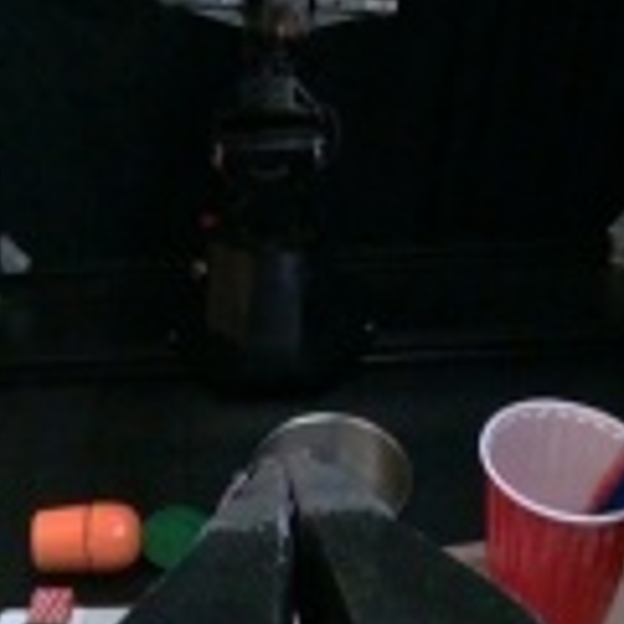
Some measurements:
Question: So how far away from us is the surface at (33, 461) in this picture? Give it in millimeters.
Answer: 704 mm

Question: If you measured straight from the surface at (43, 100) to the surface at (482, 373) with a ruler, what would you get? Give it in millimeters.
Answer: 519 mm

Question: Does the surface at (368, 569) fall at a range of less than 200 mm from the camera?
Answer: yes

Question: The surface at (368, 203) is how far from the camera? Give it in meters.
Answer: 0.975 m

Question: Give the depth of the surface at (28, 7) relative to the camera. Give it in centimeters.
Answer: 86.1 cm

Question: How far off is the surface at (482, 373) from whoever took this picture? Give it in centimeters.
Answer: 80.3 cm

